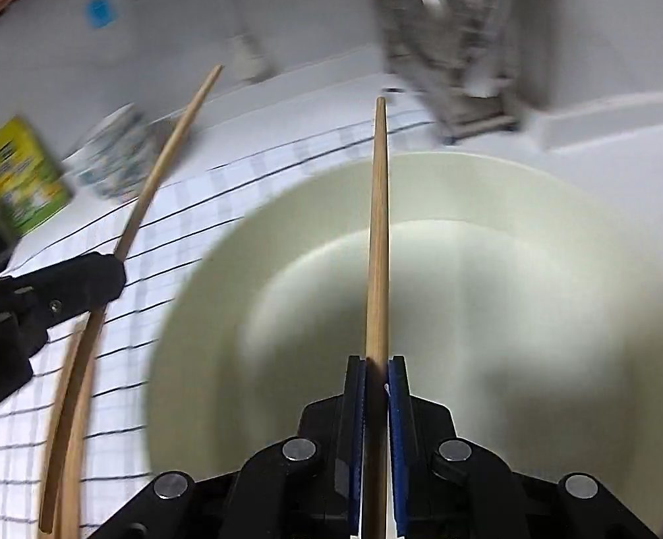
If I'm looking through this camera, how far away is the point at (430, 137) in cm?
37.6 centimetres
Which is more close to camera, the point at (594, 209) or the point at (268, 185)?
The point at (594, 209)
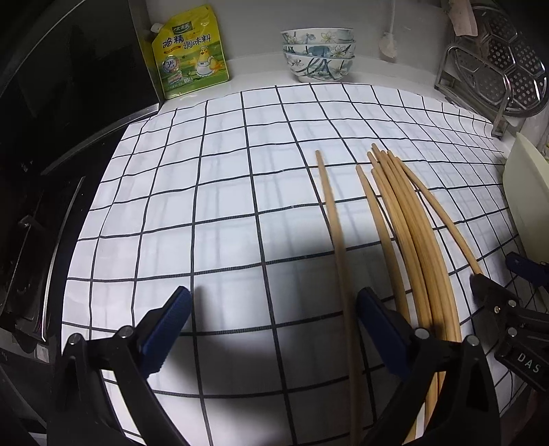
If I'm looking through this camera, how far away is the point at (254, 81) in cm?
30.4 centimetres
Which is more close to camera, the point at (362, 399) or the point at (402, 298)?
The point at (362, 399)
